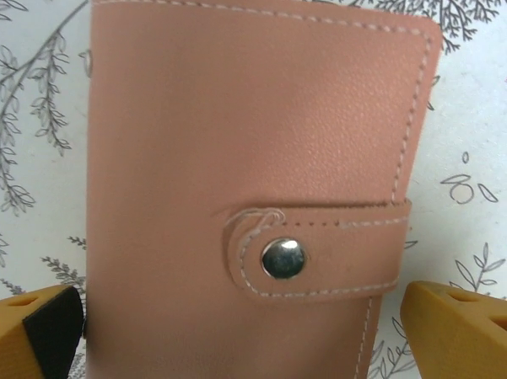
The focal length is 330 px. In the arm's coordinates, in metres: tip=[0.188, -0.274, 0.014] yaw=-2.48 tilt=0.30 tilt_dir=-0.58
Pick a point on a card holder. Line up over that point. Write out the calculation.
Card holder: pixel (254, 168)
Where the gripper would land: (240, 300)
Offset right in the image ≈ 0.005 m
Offset up in the image ≈ 0.041 m
Image right, in the arm's axes = (cos(yaw), sin(yaw)) = (cos(-2.48), sin(-2.48)) = (-0.789, -0.614)
Image up, in the arm's axes = (-sin(yaw), cos(yaw)) = (0.614, -0.789)
Move = offset right × image right + offset up × image up = 0.005 × (-0.789, -0.614) + 0.041 × (0.614, -0.789) = (0.021, -0.035) m
Target = tip + move = (0.188, -0.274) + (0.021, -0.035) = (0.209, -0.309) m
Distance to move = √(0.021² + (-0.035)²) = 0.041 m
Lined up before the move (within 0.02 m)? 0.041 ≥ 0.02, so no
